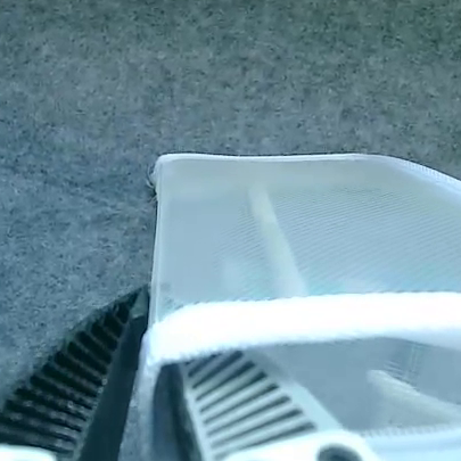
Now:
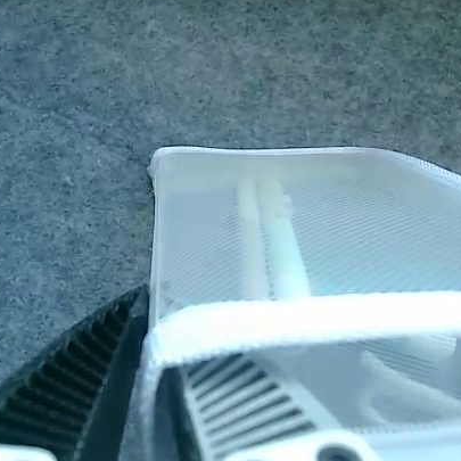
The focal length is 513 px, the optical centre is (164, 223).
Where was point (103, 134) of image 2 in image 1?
[16, 164]
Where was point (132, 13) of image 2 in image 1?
[25, 42]
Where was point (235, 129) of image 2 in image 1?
[143, 133]
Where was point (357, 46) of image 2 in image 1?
[245, 33]
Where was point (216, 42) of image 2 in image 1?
[111, 55]
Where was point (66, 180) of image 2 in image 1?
out of view
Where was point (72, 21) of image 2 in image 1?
out of view
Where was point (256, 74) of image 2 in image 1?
[154, 78]
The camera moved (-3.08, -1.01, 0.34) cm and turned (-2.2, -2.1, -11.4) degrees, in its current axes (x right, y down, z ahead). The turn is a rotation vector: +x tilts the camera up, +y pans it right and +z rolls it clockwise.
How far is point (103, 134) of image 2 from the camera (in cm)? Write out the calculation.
Match in image 1: (16, 164)
Lens distortion: small
Without the rotation = (16, 164) rotated by (2.2, 2.1, 11.4) degrees = (52, 119)
Shift in x = 52 - 103 = -51 px
Pixels from centre = 52 - 164 = -112 px
Depth = (focal length * move right - pixels from centre * move ahead) / shift = (513 * (-3.08) - (-112) * 0.34) / (-51) = (-1580.04 - (-38.08)) / (-51) = -1541.96 / (-51) = 30.2 cm
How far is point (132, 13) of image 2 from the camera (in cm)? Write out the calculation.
Match in image 1: (25, 42)
Lens distortion: small
Without the rotation = (25, 42) rotated by (2.2, 2.1, 11.4) degrees = (84, -1)
Shift in x = 84 - 132 = -48 px
Pixels from centre = 84 - 164 = -80 px
Depth = (focal length * move right - pixels from centre * move ahead) / shift = (513 * (-3.08) - (-80) * 0.34) / (-48) = (-1580.04 - (-27.2)) / (-48) = -1552.84 / (-48) = 32.4 cm
